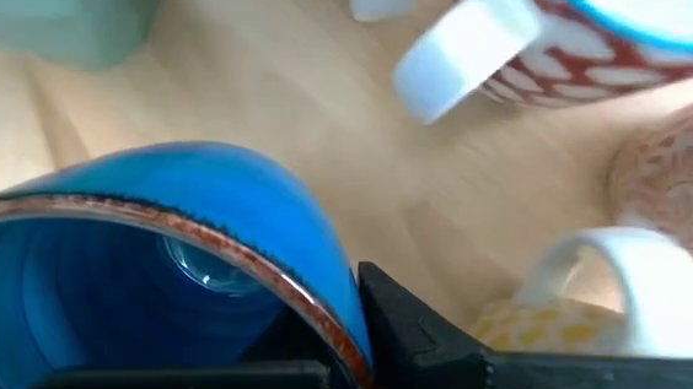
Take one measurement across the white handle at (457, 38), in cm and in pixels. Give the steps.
Actual size ≈ 1.7 cm
Edges: (441, 18), (488, 75)
Size in pixels = √((488 − 441)² + (75 − 18)²) = 74 px
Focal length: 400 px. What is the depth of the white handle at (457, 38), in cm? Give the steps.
Depth = focal length × actual size ÷ size in pixels = 400 × 1.7 ÷ 74 = 9.2 cm
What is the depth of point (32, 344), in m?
0.10
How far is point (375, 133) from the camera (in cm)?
18.9
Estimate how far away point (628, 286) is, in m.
0.10
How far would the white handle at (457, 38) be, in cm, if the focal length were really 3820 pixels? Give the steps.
Depth = focal length × actual size ÷ size in pixels = 3820 × 1.7 ÷ 74 = 87.8 cm
